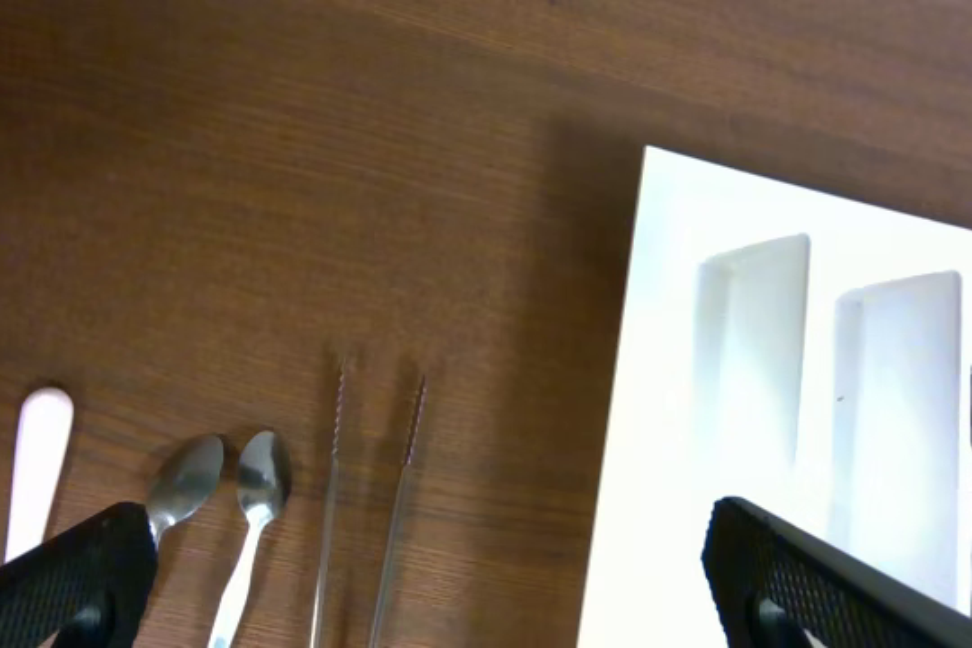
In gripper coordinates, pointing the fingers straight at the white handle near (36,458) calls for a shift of 0.183 metres to the left and 0.100 metres down.
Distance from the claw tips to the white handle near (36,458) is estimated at 0.252 metres.
